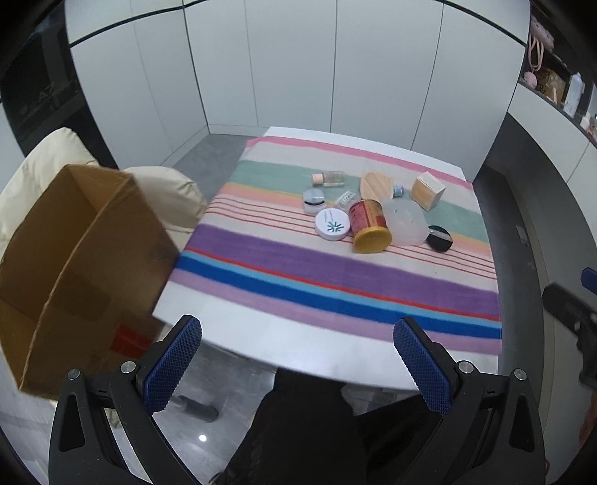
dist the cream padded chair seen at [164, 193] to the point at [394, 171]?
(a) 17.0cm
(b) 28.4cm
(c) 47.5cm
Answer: c
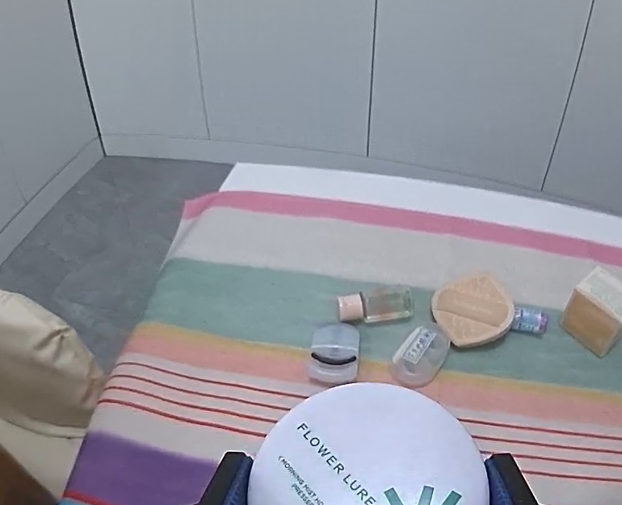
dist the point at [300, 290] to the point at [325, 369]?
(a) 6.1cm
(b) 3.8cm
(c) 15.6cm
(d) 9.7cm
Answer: d
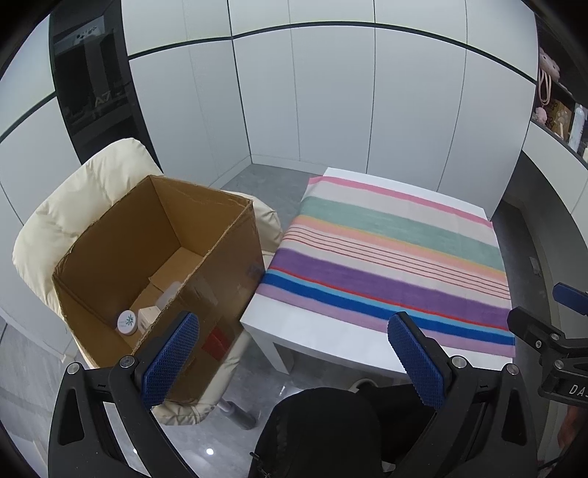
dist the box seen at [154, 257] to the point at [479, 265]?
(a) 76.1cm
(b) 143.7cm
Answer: a
